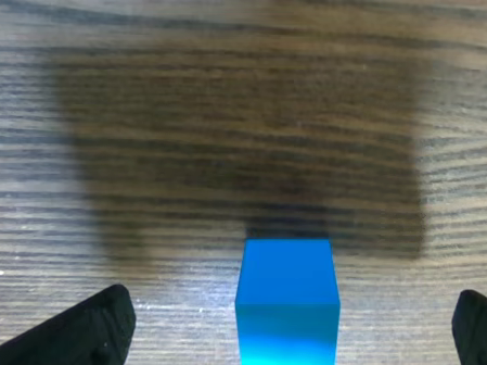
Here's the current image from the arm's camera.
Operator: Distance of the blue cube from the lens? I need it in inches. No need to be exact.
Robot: roughly 3 inches
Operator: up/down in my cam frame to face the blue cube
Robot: up
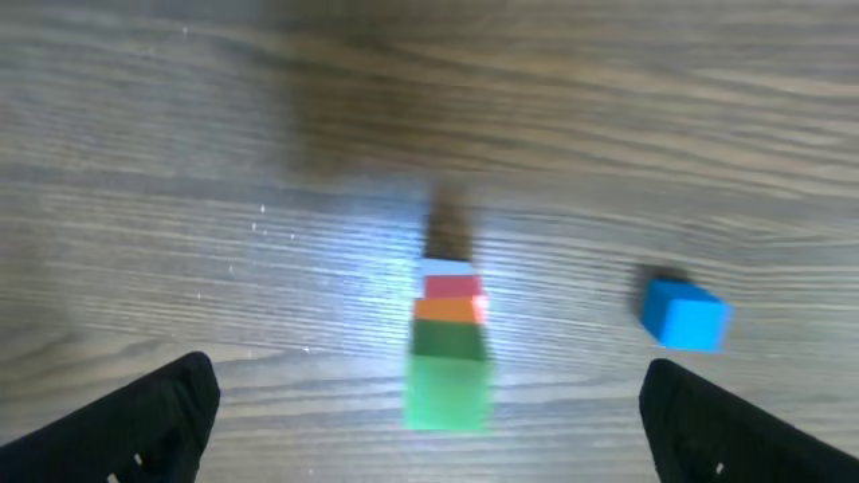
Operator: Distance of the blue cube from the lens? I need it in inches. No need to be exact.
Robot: roughly 8 inches
